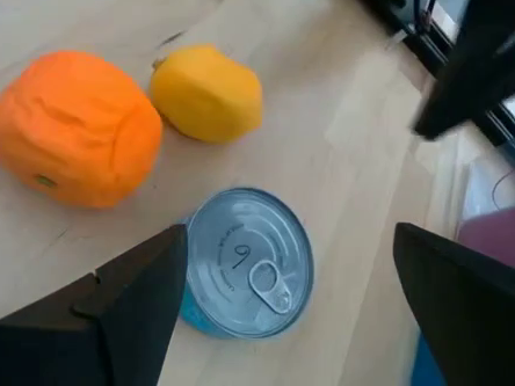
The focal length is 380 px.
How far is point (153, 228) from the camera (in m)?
0.221
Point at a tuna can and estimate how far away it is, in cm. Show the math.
Location: (251, 259)
Edges: (243, 338), (253, 189)
Apparent size = sqrt((253 - 243)**2 + (338 - 189)**2) = 149 px
Actual size ~ 8.2 cm
Distance = focal length * actual size / apparent size = 380 * 8.2 / 149 = 20.9 cm
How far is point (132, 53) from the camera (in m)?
0.256
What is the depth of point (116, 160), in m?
0.162
